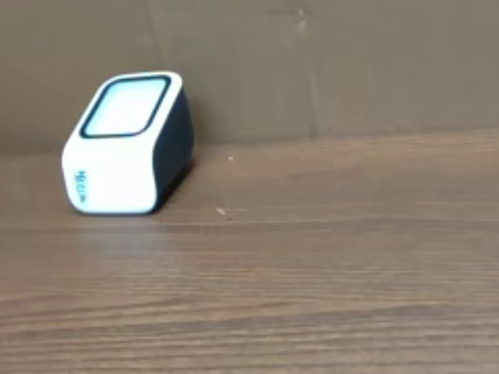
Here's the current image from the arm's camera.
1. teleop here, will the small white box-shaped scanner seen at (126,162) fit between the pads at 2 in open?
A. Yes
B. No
B
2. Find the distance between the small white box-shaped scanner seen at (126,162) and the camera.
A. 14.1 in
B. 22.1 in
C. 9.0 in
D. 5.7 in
B
